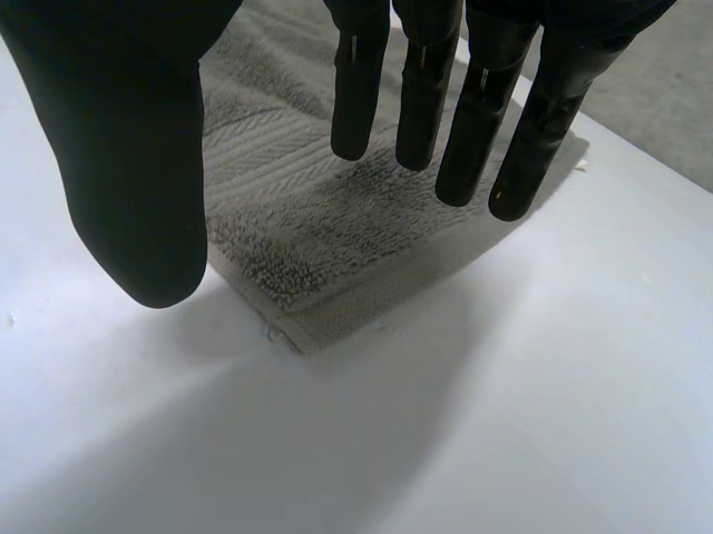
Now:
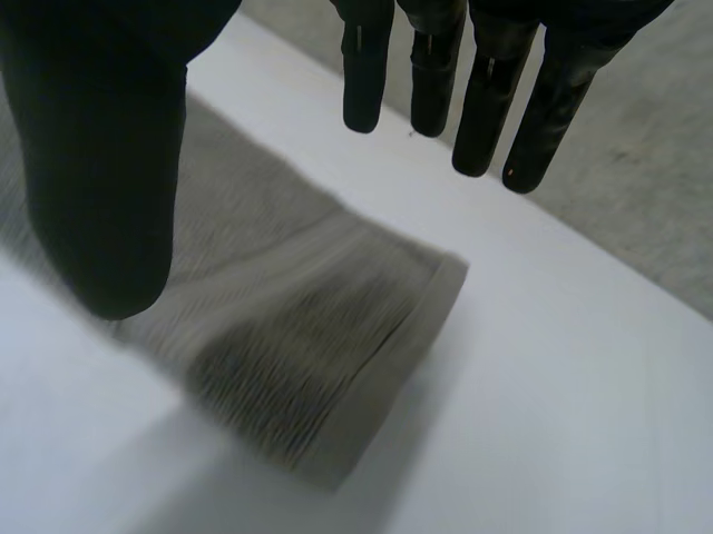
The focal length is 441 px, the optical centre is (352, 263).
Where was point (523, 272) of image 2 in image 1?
[668, 245]
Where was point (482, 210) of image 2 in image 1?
[618, 176]
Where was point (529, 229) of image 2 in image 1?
[672, 199]
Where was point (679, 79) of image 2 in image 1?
out of view
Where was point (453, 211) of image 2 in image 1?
[586, 176]
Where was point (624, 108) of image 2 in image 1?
out of view
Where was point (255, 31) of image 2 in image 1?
out of view
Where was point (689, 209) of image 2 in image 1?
out of view
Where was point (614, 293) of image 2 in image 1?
out of view
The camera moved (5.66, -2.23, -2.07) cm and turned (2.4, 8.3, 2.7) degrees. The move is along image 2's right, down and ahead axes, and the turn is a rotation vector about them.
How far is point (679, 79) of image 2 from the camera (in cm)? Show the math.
In image 1: out of view, so can't triangulate
Depth ~ 49.2 cm
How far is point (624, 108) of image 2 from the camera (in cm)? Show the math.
In image 1: out of view, so can't triangulate
Depth ~ 52.6 cm
